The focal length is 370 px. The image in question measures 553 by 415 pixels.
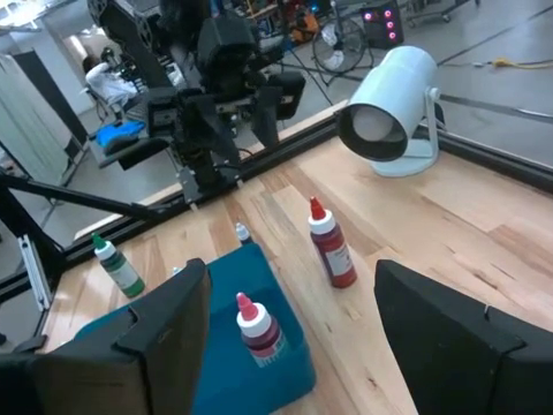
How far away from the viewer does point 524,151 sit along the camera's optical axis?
2.020m

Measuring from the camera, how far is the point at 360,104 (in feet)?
1.700

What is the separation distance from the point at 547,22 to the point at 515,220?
388.5 cm

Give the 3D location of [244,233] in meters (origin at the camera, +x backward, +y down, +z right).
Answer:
(-0.571, 0.040, -0.049)

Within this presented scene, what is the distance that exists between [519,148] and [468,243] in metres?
1.984

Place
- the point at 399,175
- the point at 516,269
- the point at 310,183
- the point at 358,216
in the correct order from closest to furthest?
1. the point at 516,269
2. the point at 358,216
3. the point at 399,175
4. the point at 310,183

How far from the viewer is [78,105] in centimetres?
449.1

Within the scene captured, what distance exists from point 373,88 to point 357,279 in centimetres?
26.6

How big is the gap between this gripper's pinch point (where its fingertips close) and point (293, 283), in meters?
0.387

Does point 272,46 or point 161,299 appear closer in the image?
point 161,299

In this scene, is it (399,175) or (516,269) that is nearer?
(516,269)

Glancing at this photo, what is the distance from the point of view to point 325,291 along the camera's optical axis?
1.498 ft

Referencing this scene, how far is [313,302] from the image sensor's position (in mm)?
447

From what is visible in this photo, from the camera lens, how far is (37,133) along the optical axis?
13.613 ft

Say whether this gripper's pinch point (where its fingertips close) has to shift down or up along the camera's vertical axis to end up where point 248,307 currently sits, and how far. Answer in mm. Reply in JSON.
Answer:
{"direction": "down", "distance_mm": 66}

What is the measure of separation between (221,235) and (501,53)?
340.3 cm

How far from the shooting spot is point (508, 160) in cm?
50.8

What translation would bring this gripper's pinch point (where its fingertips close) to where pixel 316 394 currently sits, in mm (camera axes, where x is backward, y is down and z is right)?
(-243, 157, 32)

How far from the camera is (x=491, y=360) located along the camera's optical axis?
0.205 ft

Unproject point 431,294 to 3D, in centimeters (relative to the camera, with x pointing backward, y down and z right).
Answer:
(-8.3, 1.9, 3.4)

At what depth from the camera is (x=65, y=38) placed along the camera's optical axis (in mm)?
4243

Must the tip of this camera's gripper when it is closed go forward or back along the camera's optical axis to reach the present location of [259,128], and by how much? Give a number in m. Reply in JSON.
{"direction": "forward", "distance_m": 0.310}

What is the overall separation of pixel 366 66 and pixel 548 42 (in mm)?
1477

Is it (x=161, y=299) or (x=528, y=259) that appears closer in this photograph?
(x=161, y=299)

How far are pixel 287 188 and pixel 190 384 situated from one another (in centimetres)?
62.7

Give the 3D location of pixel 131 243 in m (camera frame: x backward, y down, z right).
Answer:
(-0.748, 0.074, -0.295)

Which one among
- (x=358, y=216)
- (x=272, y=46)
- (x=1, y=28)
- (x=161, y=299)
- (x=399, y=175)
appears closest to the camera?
(x=161, y=299)
